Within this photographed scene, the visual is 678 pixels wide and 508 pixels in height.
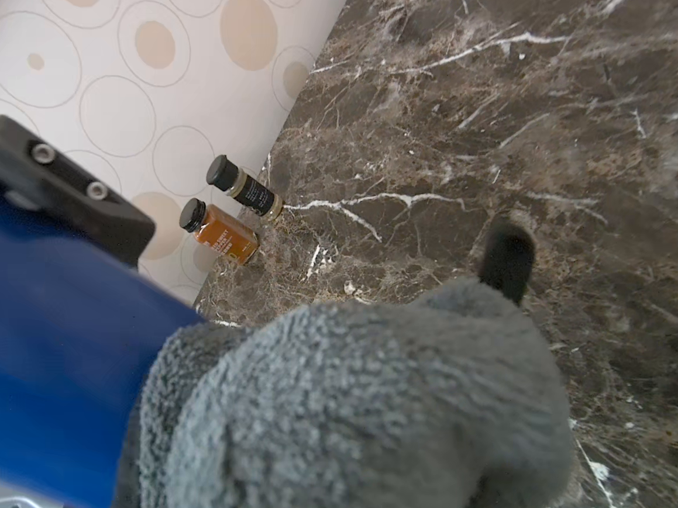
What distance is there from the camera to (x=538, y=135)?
35.3 centimetres

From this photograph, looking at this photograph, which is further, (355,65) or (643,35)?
(355,65)

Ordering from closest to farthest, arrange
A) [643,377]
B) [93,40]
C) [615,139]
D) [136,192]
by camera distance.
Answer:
[643,377]
[615,139]
[93,40]
[136,192]

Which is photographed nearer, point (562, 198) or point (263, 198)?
point (562, 198)

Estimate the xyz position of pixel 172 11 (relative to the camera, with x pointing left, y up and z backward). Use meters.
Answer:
(0.246, 0.329, -0.560)

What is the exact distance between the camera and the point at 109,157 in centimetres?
54.3

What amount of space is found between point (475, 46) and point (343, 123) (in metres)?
0.17

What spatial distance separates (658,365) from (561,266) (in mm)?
78

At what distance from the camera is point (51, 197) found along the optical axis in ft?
0.32

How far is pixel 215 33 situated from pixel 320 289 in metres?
0.43

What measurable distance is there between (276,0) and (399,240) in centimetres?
49.0

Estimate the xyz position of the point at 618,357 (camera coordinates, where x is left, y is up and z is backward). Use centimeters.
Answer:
(-16.5, -5.9, -25.8)

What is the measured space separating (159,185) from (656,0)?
1.932ft

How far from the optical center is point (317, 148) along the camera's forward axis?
556 millimetres

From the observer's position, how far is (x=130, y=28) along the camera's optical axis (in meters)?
0.53

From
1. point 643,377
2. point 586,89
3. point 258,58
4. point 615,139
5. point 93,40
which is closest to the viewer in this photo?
point 643,377

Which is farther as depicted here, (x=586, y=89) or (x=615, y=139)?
(x=586, y=89)

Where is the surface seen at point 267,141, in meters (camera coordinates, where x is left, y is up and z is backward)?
(0.132, 0.188, -0.703)

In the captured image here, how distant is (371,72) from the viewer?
54.5 cm

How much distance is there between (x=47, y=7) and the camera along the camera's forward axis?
46.4 cm

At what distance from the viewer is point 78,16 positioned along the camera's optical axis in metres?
0.49

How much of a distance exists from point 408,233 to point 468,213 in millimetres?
57

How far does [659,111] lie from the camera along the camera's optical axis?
30.4 centimetres
